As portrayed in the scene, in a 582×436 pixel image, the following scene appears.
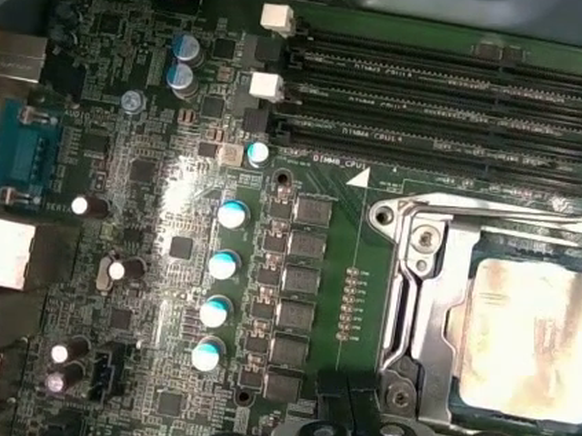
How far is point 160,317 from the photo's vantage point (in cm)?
16.7

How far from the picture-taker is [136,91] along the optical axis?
0.167 meters

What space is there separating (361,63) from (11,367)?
13.5 centimetres

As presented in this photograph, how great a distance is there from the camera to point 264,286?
165 mm

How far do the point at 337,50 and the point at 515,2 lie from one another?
0.053 metres

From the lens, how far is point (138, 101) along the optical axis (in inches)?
6.56

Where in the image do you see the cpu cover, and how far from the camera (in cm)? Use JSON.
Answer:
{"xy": [417, 317], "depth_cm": 15.9}

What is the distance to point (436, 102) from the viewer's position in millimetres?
163

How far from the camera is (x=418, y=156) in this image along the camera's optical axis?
164 millimetres

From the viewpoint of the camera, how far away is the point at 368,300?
16.5cm

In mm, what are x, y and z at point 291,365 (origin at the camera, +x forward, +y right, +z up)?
(163, 0, -43)

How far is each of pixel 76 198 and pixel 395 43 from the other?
10.5cm

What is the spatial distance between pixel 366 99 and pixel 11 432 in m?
0.143

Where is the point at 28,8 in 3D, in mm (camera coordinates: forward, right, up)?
(158, -77, 61)

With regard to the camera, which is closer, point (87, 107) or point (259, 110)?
point (259, 110)

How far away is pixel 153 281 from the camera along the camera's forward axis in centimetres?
16.7
